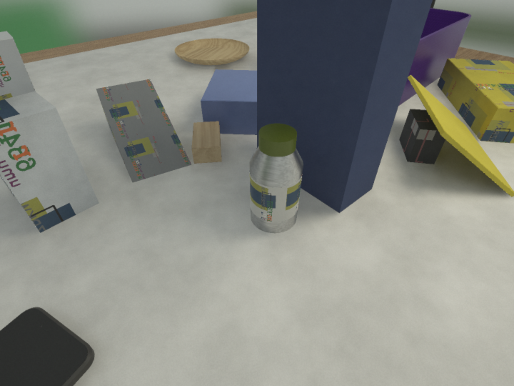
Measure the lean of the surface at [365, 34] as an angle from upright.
~0 degrees

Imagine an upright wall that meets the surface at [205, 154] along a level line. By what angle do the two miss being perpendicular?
~90 degrees

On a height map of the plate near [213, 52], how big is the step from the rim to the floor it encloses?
~0.6 inches

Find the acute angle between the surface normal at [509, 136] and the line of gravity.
~90 degrees

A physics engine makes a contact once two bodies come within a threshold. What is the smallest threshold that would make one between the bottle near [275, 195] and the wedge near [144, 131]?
~4.1 inches

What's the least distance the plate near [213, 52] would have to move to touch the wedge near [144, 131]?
~8.4 inches

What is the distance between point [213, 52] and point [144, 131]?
~15.6 inches

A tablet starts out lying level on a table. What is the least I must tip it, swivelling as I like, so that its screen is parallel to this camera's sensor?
~49 degrees

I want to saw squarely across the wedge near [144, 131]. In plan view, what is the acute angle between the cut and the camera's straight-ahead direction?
~60 degrees

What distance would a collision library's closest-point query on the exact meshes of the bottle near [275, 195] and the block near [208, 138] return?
~3.4 inches

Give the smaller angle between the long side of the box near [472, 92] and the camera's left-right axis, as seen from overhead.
~81 degrees

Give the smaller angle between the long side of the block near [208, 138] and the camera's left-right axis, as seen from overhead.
~83 degrees

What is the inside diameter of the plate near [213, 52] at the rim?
~6.3 inches

